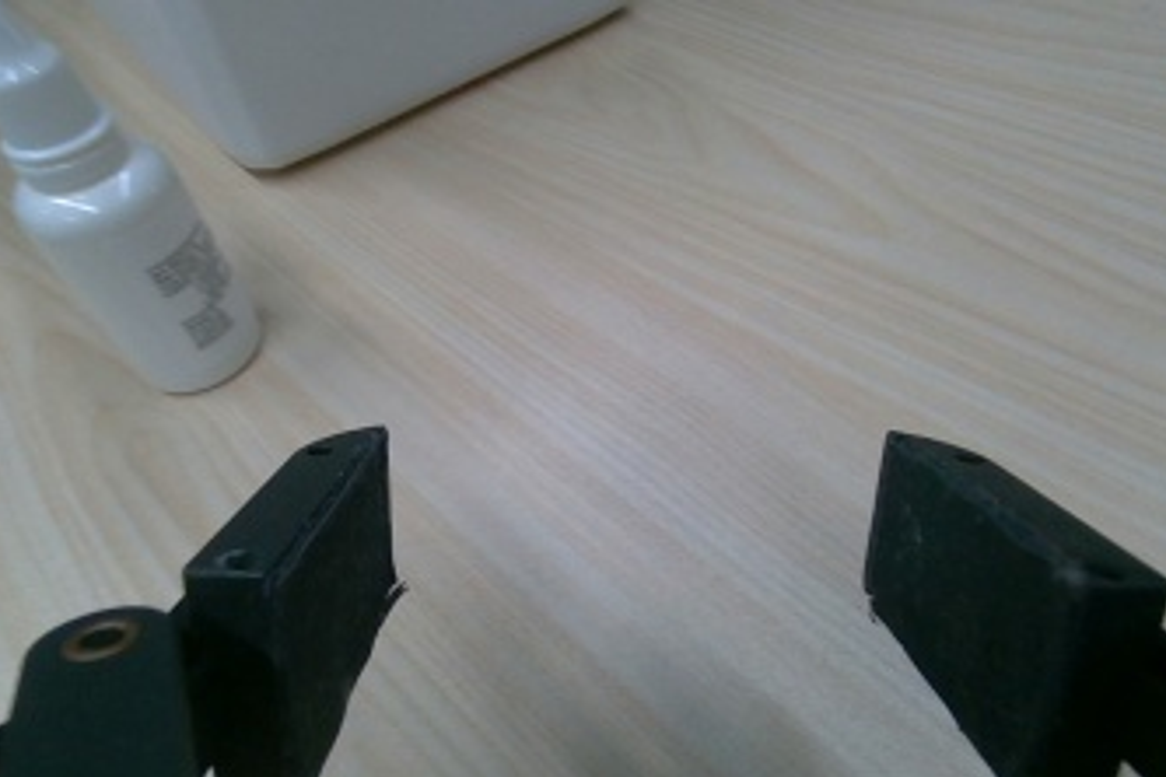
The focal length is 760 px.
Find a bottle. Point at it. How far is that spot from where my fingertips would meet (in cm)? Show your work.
Where the fingertips would meet: pixel (616, 464), depth: about 11.2 cm
Bottle: pixel (120, 239), depth: about 14.9 cm
Ahead = object depth - fingertip depth = 14.9 - 11.2 = 3.7 cm
Right of the fingertips: about -9.4 cm
Down from the fingertips: about -4.2 cm
Total distance = sqrt(ahead^2 + right^2 + down^2) = sqrt(3.7^2 + (-9.4)^2 + (-4.2)^2) = 10.9 cm
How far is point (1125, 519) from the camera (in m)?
0.141
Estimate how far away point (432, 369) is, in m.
0.180
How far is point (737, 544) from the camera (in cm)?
14.6
